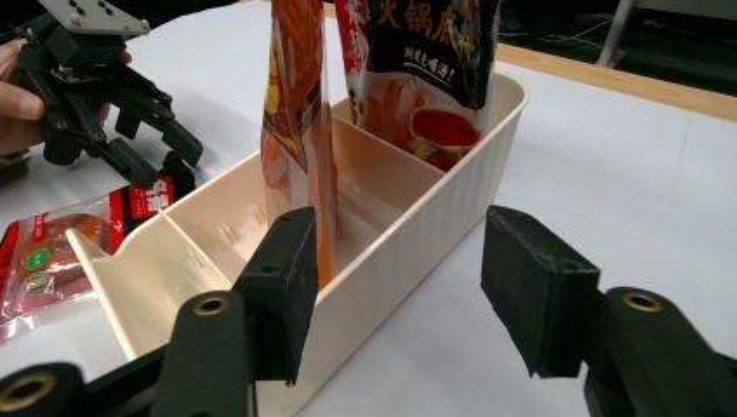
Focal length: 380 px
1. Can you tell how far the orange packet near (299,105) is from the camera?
It's 4.7 inches away.
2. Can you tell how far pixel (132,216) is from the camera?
It's 11.6 inches away.
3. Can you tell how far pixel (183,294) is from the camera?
It's 9.6 inches away.
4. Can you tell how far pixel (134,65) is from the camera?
It's 20.1 inches away.
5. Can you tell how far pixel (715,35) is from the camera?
It's 64.0 inches away.
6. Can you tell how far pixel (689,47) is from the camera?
It's 63.3 inches away.
